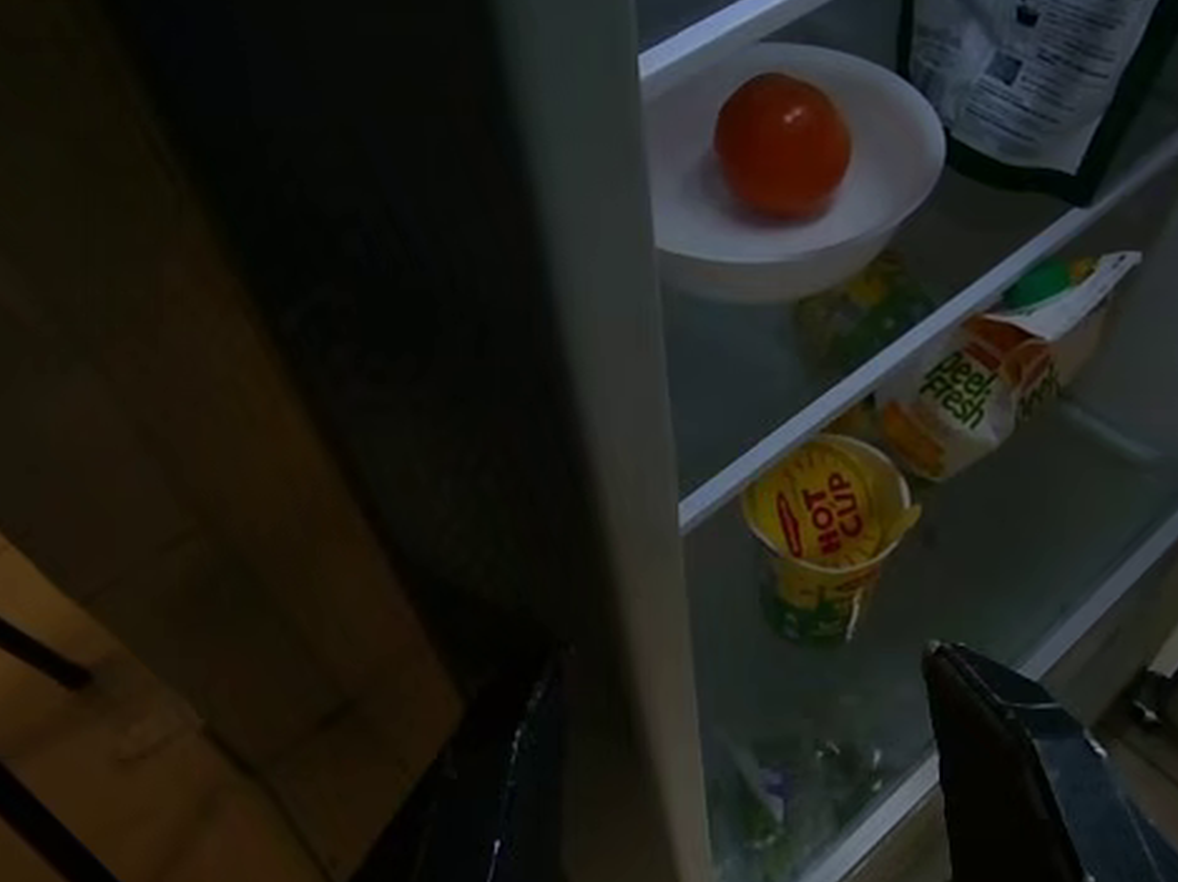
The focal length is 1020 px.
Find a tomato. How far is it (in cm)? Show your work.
Pixel: (782, 141)
Edge pixels: (724, 108), (837, 183)
Apparent size = sqrt((837 - 724)^2 + (183 - 108)^2) = 136 px
Real size: about 6.1 cm
Depth = focal length * real size / apparent size = 1020 * 6.1 / 136 = 45.8 cm
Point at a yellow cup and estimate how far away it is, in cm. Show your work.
Pixel: (832, 508)
Edge pixels: (769, 616), (865, 445)
Apparent size = sqrt((865 - 769)^2 + (616 - 445)^2) = 196 px
Real size: about 11.6 cm
Depth = focal length * real size / apparent size = 1020 * 11.6 / 196 = 60.4 cm
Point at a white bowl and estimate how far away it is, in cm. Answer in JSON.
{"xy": [732, 255], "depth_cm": 42.2}
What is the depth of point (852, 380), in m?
0.417
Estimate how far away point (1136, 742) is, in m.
0.895
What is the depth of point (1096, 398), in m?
0.717
